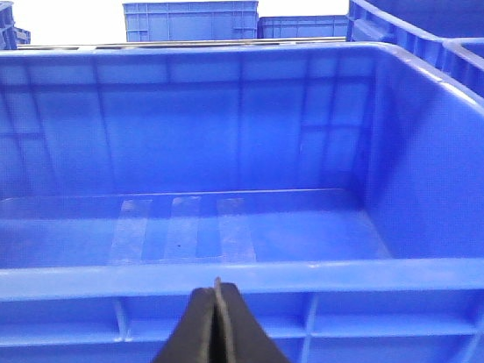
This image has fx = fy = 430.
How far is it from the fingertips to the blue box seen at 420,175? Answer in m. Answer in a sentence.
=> The Euclidean distance from the gripper fingertips to the blue box seen at 420,175 is 0.259 m.
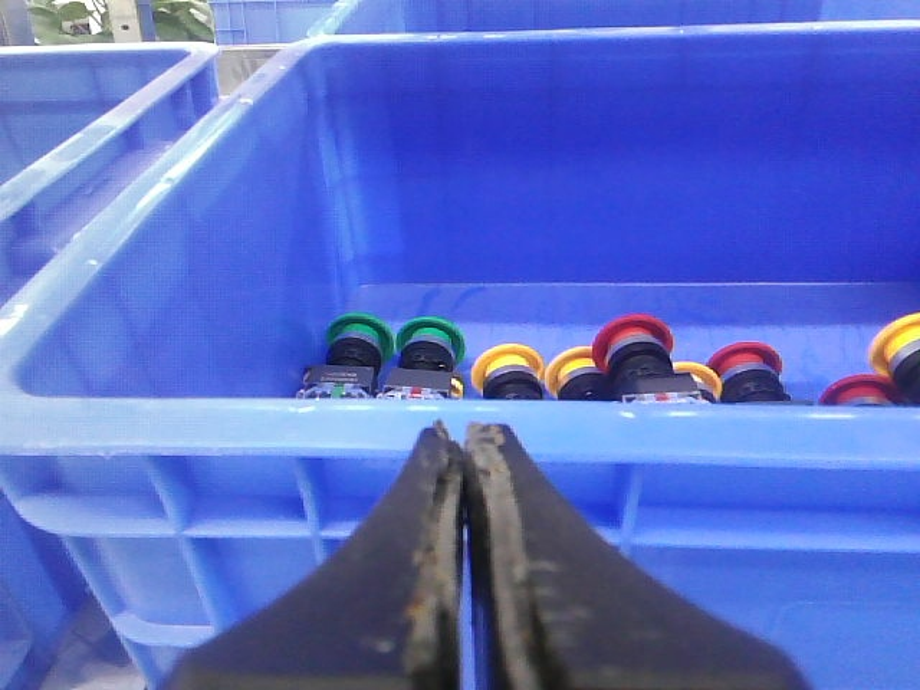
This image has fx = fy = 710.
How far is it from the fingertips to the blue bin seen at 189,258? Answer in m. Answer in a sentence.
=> The Euclidean distance from the gripper fingertips to the blue bin seen at 189,258 is 0.166 m.
